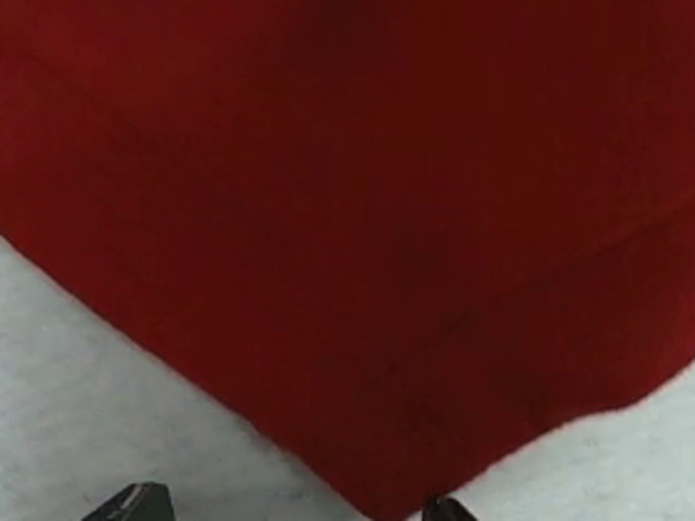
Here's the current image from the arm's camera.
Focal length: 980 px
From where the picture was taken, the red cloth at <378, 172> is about 0.131 m away.
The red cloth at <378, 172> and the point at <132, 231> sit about 0.034 m from each other.
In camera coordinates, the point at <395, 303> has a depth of 0.142 m.
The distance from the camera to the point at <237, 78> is 0.128 m.
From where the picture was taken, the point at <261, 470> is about 0.152 m away.
